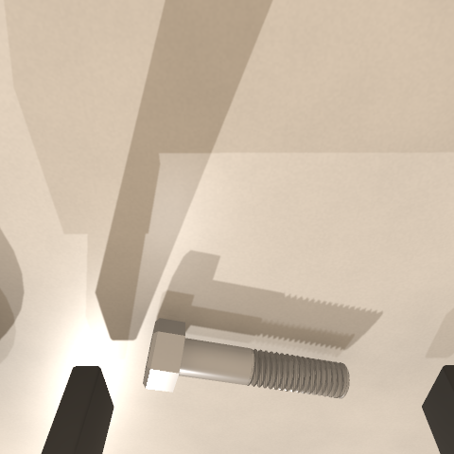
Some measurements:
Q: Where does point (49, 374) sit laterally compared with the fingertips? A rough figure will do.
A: left: 68 mm
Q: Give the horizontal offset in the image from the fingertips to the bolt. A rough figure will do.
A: left: 9 mm
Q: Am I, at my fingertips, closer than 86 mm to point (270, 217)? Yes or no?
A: yes
